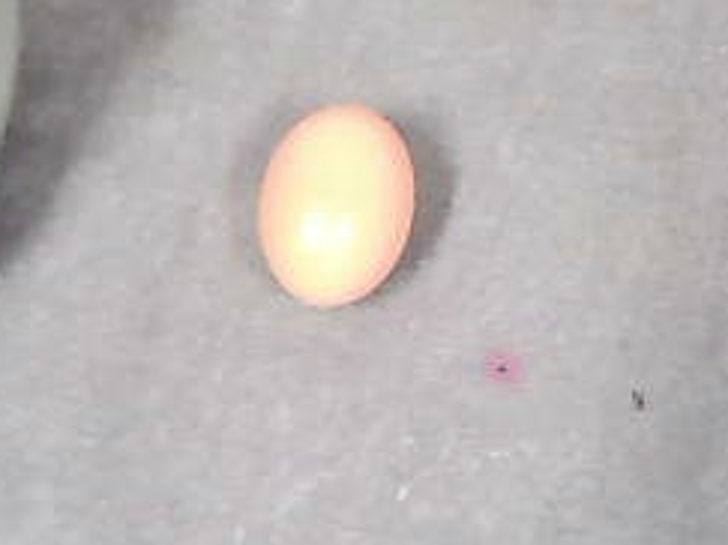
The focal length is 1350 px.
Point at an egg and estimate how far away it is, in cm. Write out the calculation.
Pixel: (337, 184)
Opposite edges: (335, 106), (335, 303)
Apparent span = 303 - 106 = 197 px
Physical span ~ 5.5 cm
Depth = focal length * physical span / apparent span = 1350 * 5.5 / 197 = 37.7 cm
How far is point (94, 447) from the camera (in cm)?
38.8
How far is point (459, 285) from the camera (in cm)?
38.5
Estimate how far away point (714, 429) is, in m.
0.36
